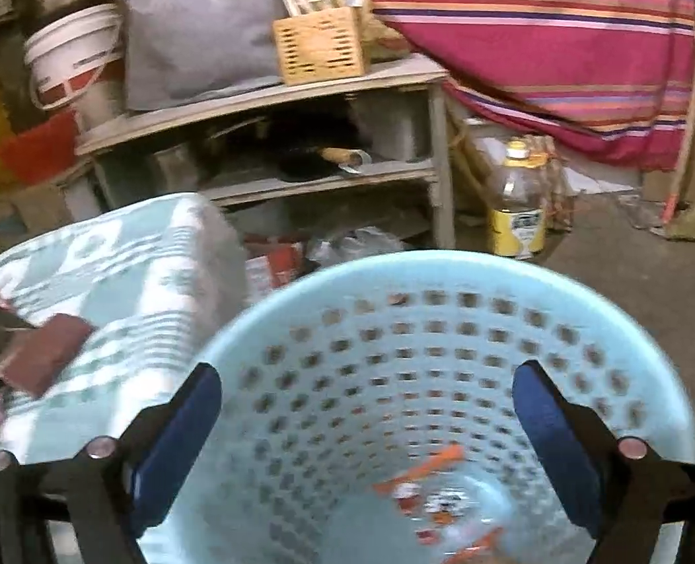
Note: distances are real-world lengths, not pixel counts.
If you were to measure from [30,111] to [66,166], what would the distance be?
343 millimetres

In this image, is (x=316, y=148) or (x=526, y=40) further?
(x=526, y=40)

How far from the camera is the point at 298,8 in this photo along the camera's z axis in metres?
0.645

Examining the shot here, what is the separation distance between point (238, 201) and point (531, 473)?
29.32 inches

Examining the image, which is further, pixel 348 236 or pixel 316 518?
pixel 348 236

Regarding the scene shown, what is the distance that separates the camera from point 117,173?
79.6cm

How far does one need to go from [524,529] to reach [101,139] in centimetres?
95.2

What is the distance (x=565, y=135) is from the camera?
101.9cm

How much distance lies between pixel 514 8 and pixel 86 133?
114.9 cm

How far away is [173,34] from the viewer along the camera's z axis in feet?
2.188

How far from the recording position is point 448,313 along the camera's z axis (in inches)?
10.61

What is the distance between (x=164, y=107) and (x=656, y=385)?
1.028 meters

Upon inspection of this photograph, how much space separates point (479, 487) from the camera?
0.327 meters

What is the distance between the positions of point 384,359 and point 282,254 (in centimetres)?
71.6

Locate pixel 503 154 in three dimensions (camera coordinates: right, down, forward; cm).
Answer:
(46.1, -37.5, 110.1)

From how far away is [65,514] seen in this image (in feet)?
0.183

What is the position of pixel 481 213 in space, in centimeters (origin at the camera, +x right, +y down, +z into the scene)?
(36.7, -18.4, 105.6)

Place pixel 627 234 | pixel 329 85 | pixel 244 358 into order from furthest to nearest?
1. pixel 627 234
2. pixel 329 85
3. pixel 244 358

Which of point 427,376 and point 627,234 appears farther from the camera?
point 627,234

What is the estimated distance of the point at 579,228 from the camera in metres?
1.114

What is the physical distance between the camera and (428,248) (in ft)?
3.374

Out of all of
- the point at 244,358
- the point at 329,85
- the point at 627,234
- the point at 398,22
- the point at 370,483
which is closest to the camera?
the point at 244,358

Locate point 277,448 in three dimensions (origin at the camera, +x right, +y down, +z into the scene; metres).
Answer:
(-0.047, 0.112, 0.254)
